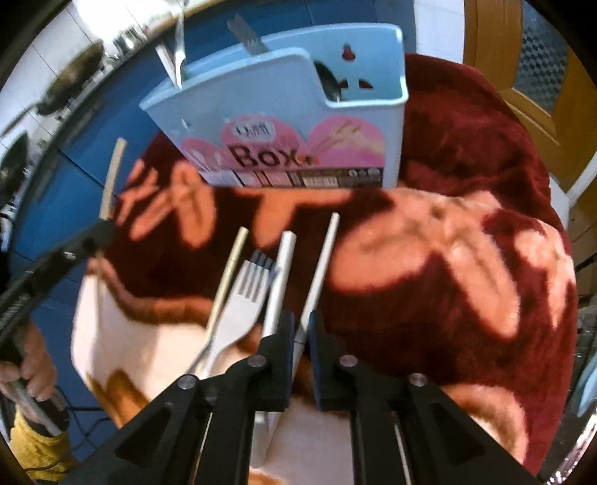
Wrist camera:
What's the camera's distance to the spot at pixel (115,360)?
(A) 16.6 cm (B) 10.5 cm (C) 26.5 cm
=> (A)
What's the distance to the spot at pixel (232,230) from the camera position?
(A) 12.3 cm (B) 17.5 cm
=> (B)
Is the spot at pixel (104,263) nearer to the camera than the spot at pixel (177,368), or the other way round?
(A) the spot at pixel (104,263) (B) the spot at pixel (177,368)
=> (B)
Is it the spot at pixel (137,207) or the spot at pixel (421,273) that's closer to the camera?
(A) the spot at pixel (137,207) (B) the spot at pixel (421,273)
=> (B)
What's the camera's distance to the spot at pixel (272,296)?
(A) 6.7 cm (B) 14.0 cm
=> (B)
